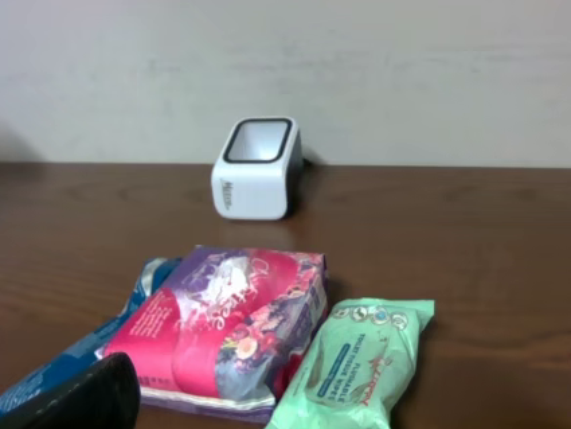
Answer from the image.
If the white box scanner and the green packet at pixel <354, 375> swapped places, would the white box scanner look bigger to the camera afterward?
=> Yes.
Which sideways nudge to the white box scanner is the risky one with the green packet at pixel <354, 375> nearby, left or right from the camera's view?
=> Right.
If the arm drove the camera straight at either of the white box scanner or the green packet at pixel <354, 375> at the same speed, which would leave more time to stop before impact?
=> The white box scanner.
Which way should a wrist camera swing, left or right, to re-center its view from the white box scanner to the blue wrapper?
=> Left.
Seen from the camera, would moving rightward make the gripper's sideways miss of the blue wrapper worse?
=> Yes.
